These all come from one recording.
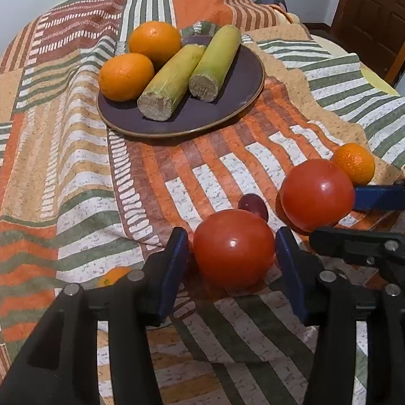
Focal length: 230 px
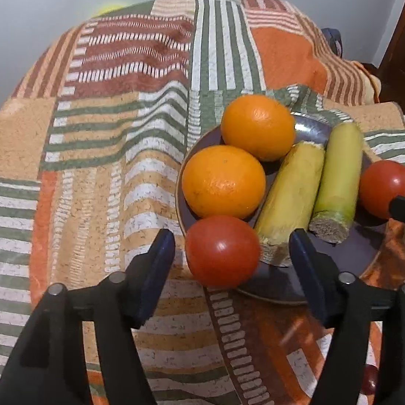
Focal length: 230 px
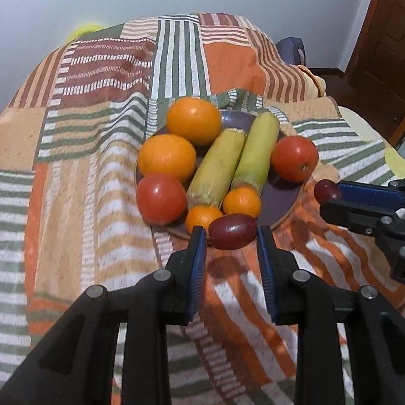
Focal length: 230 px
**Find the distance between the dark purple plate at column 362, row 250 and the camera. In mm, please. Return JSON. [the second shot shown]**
{"estimate_mm": 159}

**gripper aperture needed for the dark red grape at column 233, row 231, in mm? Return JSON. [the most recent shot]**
{"estimate_mm": 27}

